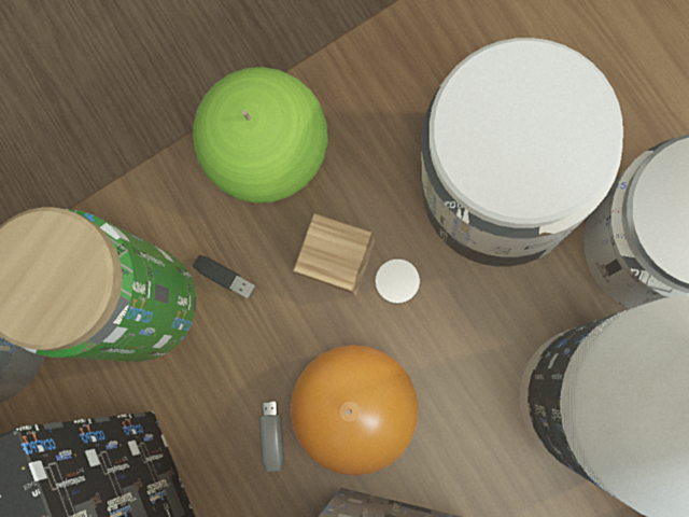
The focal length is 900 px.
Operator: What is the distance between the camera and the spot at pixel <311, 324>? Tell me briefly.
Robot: Depth: 50.1 centimetres.
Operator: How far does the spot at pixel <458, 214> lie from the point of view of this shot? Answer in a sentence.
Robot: The depth is 39.5 centimetres.
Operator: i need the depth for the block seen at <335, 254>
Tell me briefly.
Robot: About 47.2 centimetres from the camera.
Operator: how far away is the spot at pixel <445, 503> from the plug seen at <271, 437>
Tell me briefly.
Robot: 9.9 centimetres or so.
